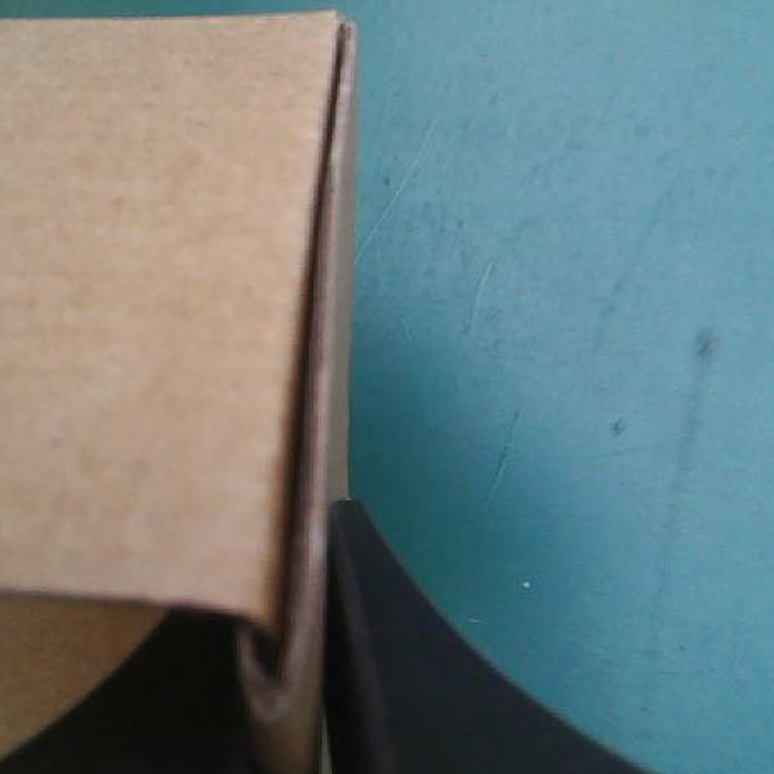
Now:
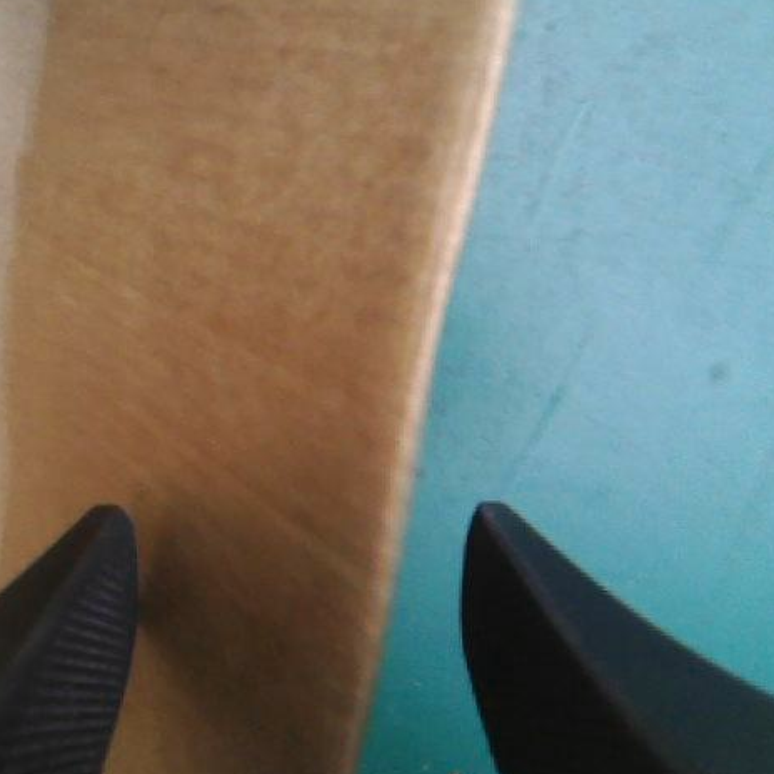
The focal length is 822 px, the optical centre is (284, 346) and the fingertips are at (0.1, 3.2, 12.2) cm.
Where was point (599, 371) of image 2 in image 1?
[531, 432]
